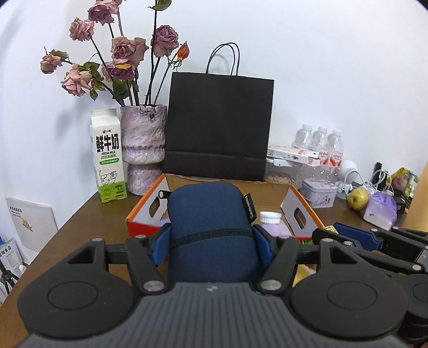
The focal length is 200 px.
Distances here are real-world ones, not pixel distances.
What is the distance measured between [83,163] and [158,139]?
34.6 centimetres

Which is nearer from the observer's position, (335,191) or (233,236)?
(233,236)

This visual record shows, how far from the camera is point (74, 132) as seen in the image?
0.559m

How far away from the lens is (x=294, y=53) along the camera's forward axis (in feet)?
1.623

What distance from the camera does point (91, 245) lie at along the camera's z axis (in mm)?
82

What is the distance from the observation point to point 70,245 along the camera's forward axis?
295mm

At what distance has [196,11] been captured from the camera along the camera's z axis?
1.463 feet

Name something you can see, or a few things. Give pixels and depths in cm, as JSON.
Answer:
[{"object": "pouch", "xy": [211, 230], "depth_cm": 13.0}, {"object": "box", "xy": [302, 208], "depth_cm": 39.2}]

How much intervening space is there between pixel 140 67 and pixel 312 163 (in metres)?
0.562

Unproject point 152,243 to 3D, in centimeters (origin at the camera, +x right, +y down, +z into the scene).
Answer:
(-3.4, 3.7, 10.5)

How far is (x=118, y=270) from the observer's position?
26.6cm

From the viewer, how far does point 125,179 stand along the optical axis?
1.742 feet

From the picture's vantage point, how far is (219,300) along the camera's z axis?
5.2cm

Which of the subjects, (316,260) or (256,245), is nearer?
(316,260)

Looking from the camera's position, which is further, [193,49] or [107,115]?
[193,49]

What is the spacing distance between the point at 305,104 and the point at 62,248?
0.737 meters

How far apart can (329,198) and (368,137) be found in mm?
344

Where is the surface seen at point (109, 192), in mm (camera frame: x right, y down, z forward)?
(-267, 36, 465)
